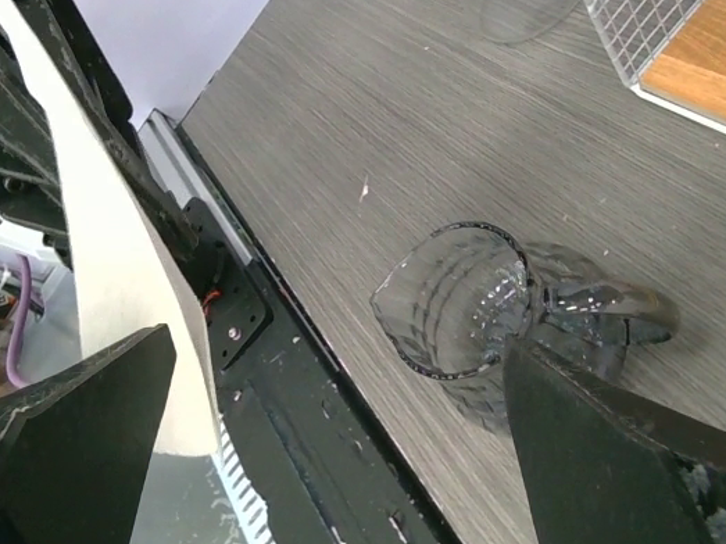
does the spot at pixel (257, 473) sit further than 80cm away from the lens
Nope.
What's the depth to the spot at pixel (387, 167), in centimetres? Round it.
Maybe 47cm.
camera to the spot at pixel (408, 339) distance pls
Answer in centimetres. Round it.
Roughly 31cm.
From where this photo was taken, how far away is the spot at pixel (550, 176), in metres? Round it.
0.38m, roughly.
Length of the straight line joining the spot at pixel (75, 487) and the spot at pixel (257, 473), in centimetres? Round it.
I'd say 37cm.
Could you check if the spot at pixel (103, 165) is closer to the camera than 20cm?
Yep.
